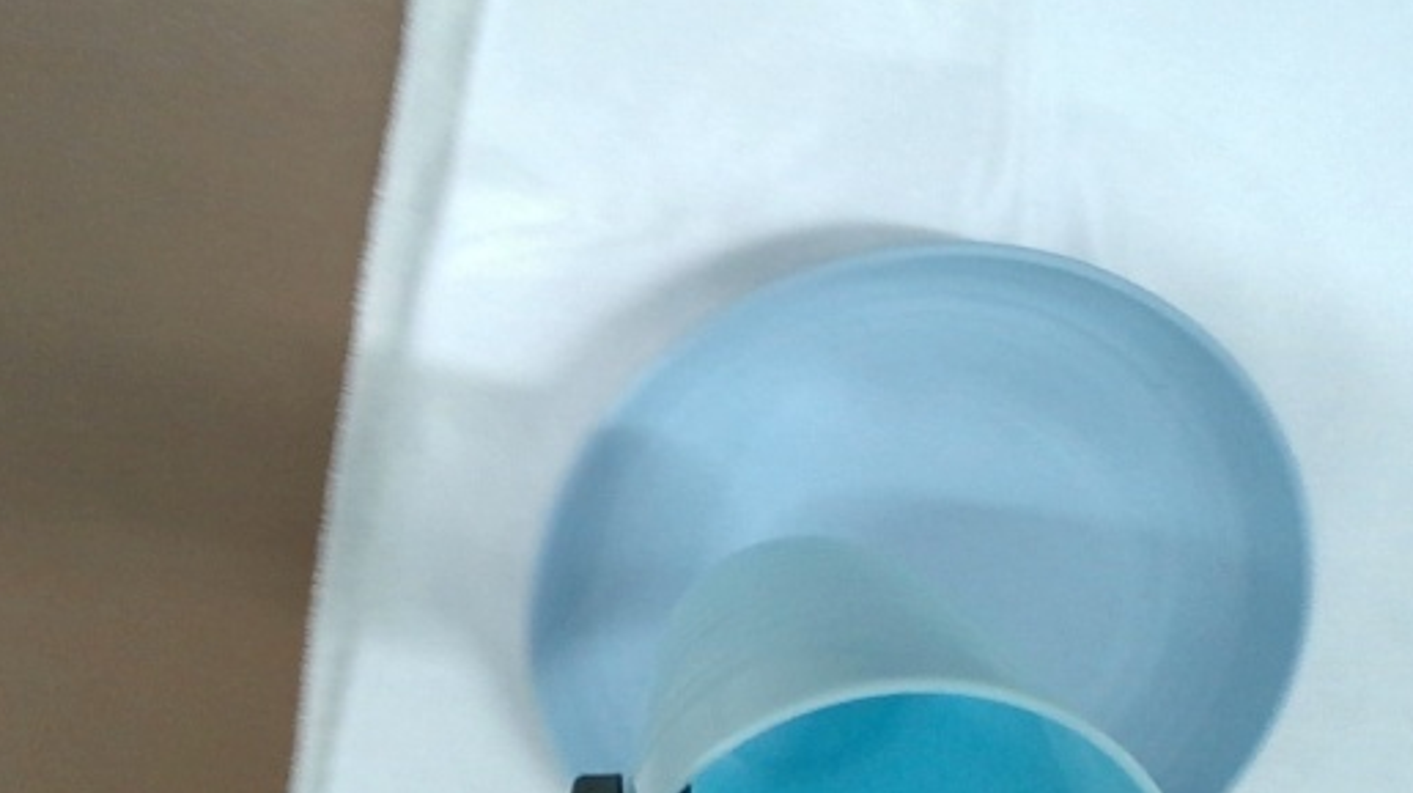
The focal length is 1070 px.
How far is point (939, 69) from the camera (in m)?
0.24
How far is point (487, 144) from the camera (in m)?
0.25
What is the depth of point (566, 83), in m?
0.24
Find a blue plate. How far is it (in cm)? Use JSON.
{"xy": [1000, 418], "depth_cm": 26.9}
